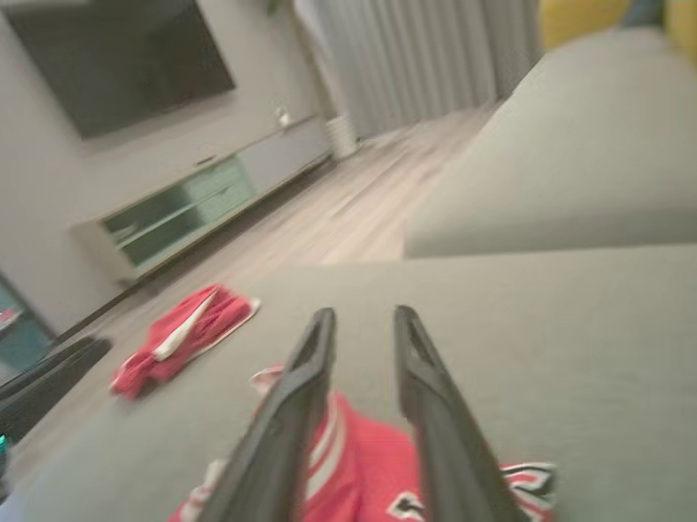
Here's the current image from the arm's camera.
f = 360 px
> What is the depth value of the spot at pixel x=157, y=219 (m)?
Approximately 2.21 m
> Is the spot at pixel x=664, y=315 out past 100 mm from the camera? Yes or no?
Yes
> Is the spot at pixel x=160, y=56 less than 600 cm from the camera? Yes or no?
Yes
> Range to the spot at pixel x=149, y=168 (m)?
Approximately 2.45 m
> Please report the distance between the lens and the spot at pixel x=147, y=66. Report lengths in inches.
Approximately 92 in
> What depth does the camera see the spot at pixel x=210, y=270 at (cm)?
Approximately 213 cm
